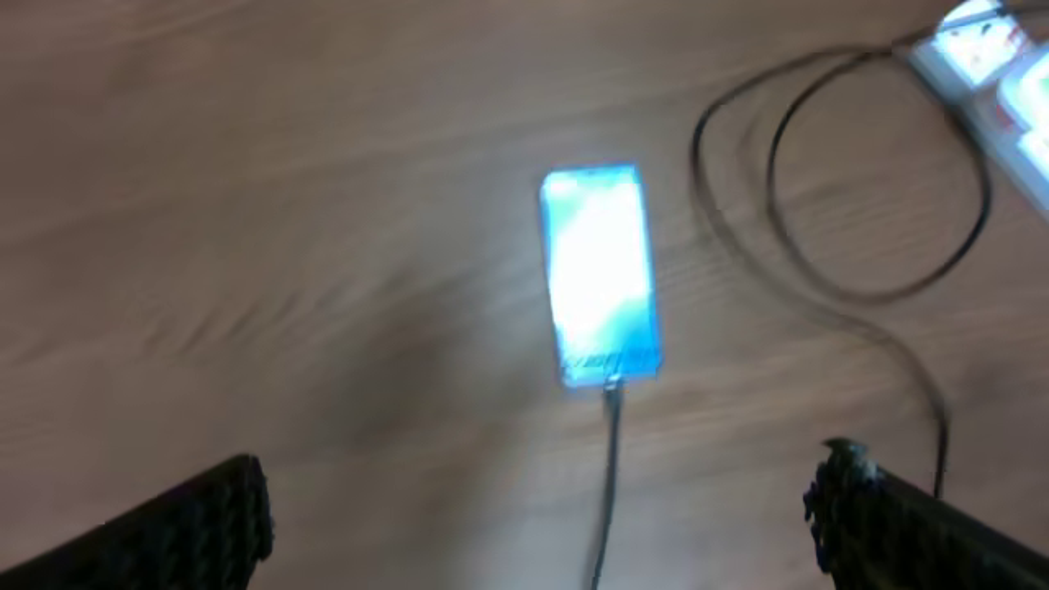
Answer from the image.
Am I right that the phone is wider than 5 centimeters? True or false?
True.
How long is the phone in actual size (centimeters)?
16.2
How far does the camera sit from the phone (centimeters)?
40.3
